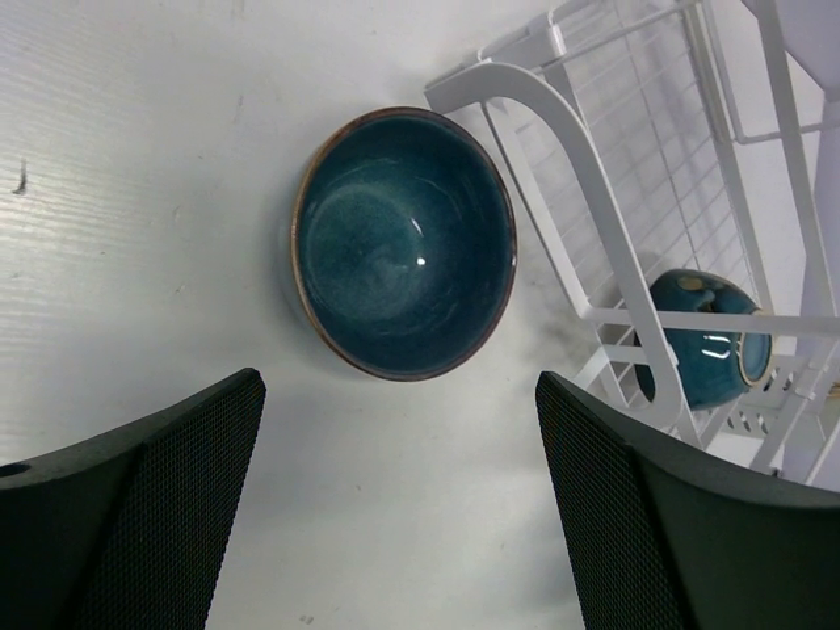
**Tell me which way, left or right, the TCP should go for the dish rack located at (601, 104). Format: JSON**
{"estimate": "right"}

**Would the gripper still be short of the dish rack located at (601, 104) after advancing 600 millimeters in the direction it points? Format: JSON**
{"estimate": false}

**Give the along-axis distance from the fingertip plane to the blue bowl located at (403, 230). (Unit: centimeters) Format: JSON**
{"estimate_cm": 17.3}

